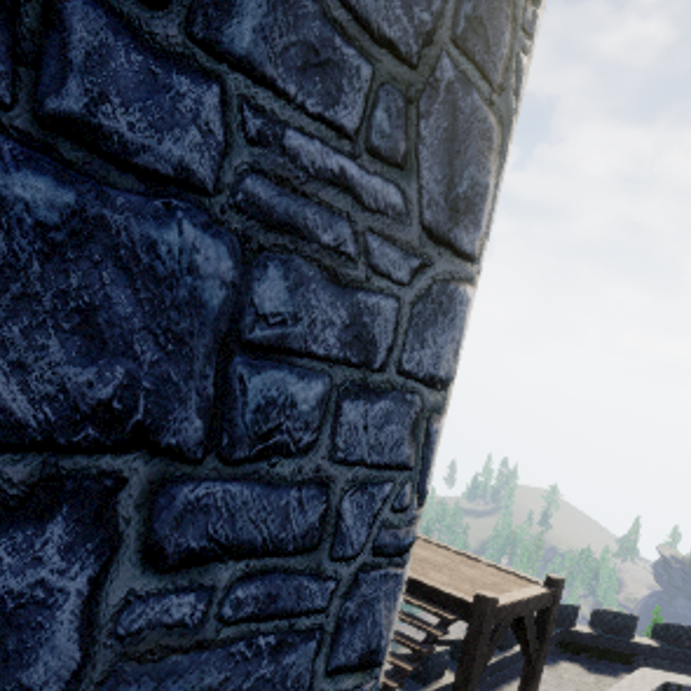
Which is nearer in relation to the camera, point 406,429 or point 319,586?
point 319,586

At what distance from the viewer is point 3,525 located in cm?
196

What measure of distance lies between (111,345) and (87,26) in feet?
2.77

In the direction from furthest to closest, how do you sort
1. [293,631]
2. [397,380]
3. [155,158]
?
[397,380] > [293,631] > [155,158]

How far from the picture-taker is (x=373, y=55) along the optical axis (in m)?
2.90

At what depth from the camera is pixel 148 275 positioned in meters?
2.22

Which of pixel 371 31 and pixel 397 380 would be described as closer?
pixel 371 31

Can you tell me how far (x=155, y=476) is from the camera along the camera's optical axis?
7.76ft

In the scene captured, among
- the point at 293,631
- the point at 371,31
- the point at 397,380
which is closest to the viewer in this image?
the point at 371,31

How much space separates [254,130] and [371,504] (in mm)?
1781

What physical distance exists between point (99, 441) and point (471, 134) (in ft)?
7.53

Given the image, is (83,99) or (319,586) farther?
(319,586)

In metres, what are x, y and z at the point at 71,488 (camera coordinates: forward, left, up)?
(2.11, 0.80, -0.42)

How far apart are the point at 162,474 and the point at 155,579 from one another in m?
0.37

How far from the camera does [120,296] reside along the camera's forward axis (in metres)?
2.15

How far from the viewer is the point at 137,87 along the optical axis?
2.09 meters

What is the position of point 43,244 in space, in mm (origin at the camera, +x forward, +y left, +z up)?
(1933, 793, 258)

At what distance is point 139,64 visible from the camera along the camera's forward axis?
2083mm

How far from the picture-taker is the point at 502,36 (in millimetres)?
3640

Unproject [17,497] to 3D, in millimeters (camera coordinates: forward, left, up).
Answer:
(1980, 900, -419)

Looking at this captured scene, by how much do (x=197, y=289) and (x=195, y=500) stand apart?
0.72 metres

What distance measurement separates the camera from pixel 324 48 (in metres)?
2.67

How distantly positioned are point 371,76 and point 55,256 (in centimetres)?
150
